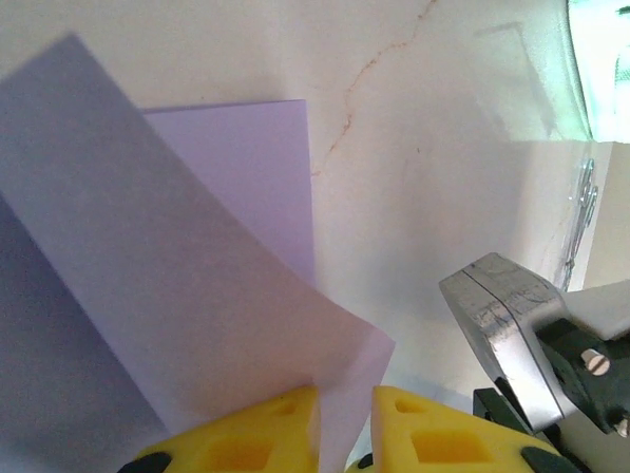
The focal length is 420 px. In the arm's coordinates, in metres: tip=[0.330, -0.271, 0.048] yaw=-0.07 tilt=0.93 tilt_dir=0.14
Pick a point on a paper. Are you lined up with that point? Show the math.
Paper: pixel (212, 326)
Going straight down, the gripper lands at: (320, 395)
Gap right in the image ≈ -0.025 m
Gap up in the image ≈ 0.026 m
Image right, in the arm's axes = (cos(yaw), sin(yaw)) = (cos(-0.07), sin(-0.07)) = (0.998, -0.070)
Image up, in the arm's axes = (-sin(yaw), cos(yaw)) = (0.070, 0.998)
Move = gap right · image right + gap up · image up = -0.025 · (0.998, -0.070) + 0.026 · (0.070, 0.998) = (-0.023, 0.028) m
Goal = tip + move = (0.330, -0.271) + (-0.023, 0.028) = (0.307, -0.243) m
Distance to move = √((-0.023)² + 0.028²) = 0.036 m
Lined up (within 0.02 m)? 0.036 ≥ 0.02, so no
